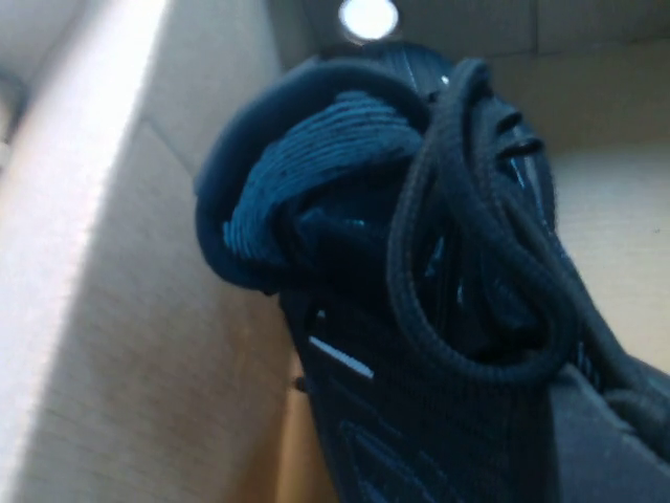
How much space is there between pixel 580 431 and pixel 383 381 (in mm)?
65

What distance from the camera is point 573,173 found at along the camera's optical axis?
264 millimetres

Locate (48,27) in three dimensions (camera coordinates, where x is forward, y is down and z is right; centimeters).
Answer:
(31.8, -11.8, -14.1)

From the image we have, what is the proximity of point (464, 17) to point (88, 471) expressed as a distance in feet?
0.773

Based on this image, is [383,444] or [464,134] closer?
[464,134]

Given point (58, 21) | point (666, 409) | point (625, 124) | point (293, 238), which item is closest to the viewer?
point (666, 409)

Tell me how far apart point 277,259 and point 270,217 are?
0.037ft

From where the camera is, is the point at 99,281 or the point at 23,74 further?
the point at 23,74

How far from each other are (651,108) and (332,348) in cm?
19.7

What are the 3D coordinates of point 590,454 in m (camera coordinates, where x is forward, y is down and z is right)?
(0.075, 0.022, 0.030)

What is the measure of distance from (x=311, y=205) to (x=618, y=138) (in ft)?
0.611

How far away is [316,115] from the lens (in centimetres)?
11.8

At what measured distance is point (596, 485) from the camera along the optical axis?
68 mm

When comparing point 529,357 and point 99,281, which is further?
point 99,281

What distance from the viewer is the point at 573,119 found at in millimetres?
276

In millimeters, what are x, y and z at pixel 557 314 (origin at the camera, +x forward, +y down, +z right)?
(107, 8, 38)

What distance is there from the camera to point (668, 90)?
0.266 metres

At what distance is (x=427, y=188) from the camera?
111mm

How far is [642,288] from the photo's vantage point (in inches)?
9.19

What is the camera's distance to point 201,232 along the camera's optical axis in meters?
0.125

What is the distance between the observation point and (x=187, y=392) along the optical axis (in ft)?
0.601

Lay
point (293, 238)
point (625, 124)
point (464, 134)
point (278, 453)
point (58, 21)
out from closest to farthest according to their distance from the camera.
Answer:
1. point (464, 134)
2. point (293, 238)
3. point (278, 453)
4. point (625, 124)
5. point (58, 21)

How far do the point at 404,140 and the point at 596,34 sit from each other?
20.2 centimetres
